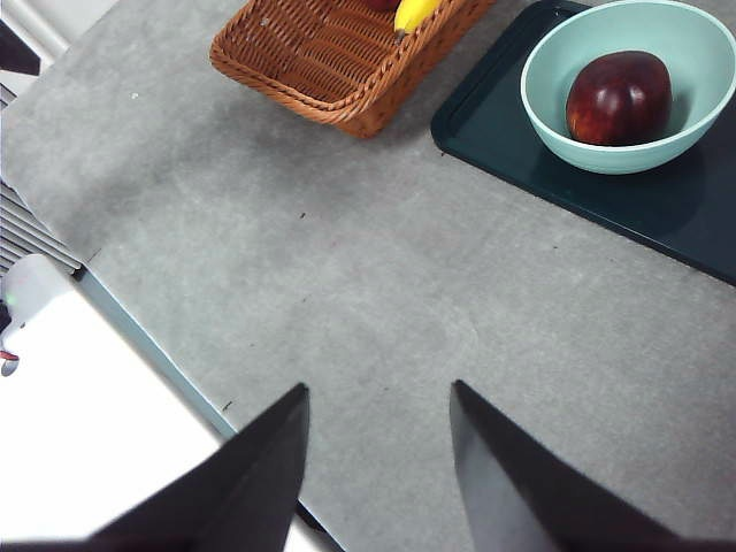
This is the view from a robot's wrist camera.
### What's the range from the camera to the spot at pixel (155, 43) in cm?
~60.3 centimetres.

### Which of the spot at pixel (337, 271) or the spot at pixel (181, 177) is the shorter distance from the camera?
The spot at pixel (337, 271).

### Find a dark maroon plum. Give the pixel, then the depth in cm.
(620, 97), 30.5 centimetres

